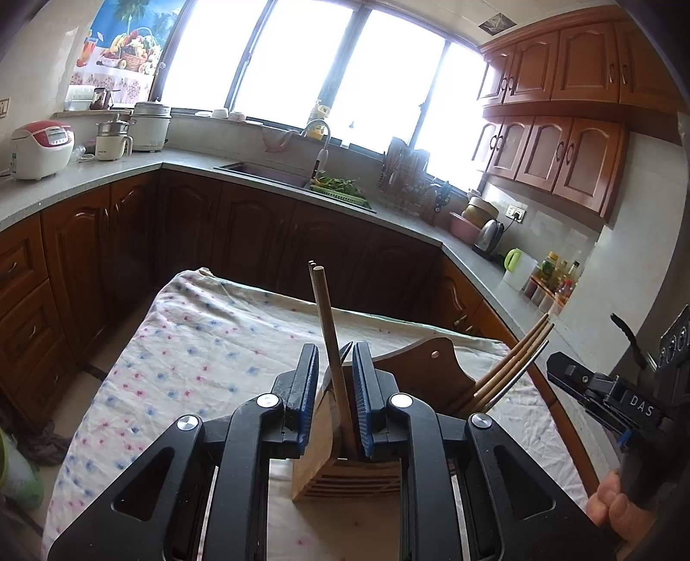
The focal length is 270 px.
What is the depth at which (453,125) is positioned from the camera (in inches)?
60.87

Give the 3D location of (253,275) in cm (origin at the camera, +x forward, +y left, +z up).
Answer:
(129.3, 39.3, 3.7)

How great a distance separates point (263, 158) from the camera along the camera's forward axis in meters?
1.487

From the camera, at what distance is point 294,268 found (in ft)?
4.173

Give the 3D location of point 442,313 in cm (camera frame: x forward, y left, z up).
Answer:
(105.4, -46.6, -12.9)

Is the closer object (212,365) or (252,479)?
(252,479)

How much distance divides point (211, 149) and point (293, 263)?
100.0 centimetres

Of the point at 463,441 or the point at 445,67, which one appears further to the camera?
the point at 445,67

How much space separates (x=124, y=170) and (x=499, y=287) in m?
1.534

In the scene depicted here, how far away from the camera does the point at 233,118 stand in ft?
4.677

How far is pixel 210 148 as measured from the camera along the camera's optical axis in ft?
4.748

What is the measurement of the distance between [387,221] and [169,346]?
103.8 centimetres

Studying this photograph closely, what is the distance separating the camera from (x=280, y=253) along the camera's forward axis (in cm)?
123.4

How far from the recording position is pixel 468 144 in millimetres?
1548

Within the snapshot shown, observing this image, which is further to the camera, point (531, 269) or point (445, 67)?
point (445, 67)

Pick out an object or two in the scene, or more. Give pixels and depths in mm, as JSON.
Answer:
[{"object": "sink", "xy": [276, 173], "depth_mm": 1438}, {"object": "cloth-covered table", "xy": [194, 345], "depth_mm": 316}, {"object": "wooden utensil holder", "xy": [345, 475], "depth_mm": 149}, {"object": "metal handle", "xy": [518, 376], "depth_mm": 177}]

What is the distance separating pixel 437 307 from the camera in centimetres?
110.3

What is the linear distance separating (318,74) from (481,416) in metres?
1.993
